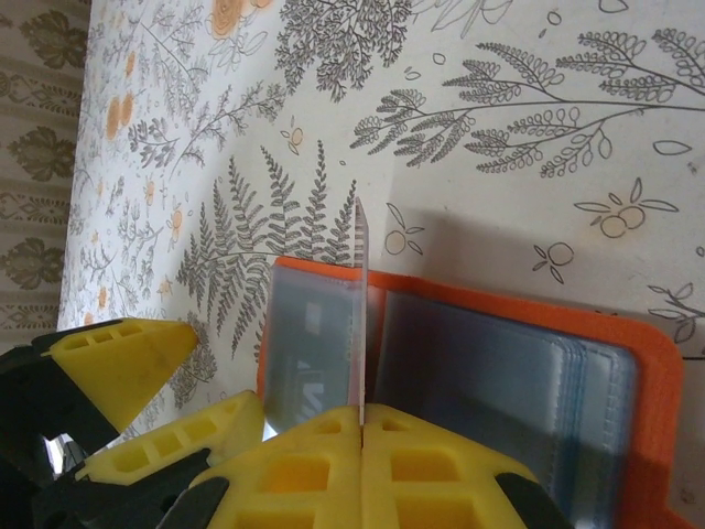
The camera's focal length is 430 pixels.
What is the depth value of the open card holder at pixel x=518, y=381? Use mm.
97mm

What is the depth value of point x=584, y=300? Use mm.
98mm

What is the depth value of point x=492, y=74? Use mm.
118mm

